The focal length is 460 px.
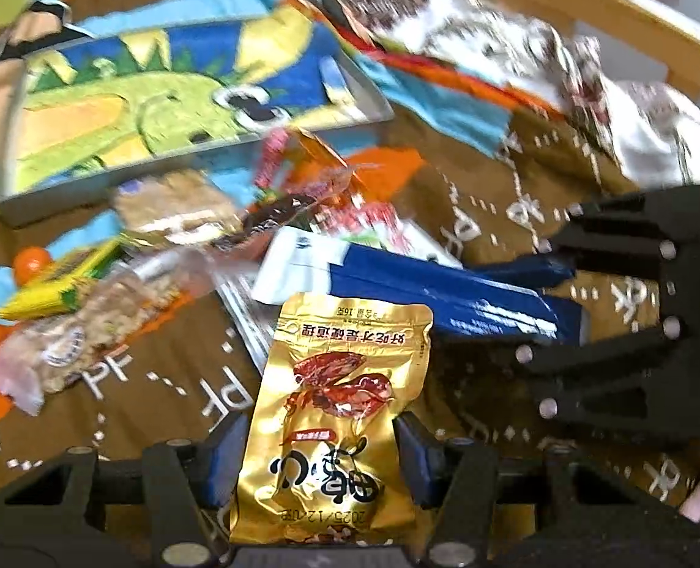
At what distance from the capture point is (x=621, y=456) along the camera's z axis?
0.204 metres

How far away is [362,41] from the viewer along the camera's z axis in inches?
20.56

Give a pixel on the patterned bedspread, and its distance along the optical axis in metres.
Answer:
(169,395), 0.211 metres

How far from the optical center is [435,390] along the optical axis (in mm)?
237

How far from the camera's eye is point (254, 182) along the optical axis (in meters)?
0.353

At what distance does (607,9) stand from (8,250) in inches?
26.33

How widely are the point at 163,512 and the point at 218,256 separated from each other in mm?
212

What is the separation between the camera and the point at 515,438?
201mm

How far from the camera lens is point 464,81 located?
1.338 feet

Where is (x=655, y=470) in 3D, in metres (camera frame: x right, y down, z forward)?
(0.177, 0.102, 0.199)

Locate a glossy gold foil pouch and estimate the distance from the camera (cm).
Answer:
(334, 415), 14.5 cm

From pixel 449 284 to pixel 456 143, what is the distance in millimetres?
250

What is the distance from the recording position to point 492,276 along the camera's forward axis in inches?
8.23

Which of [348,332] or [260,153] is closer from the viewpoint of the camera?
[348,332]

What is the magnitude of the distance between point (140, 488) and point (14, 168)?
1.262 ft

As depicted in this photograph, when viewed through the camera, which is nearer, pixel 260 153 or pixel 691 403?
pixel 691 403

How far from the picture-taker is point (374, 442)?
0.458 ft

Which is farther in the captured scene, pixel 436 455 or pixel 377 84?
pixel 377 84

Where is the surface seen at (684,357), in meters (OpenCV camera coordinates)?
(0.121, 0.024, 0.129)
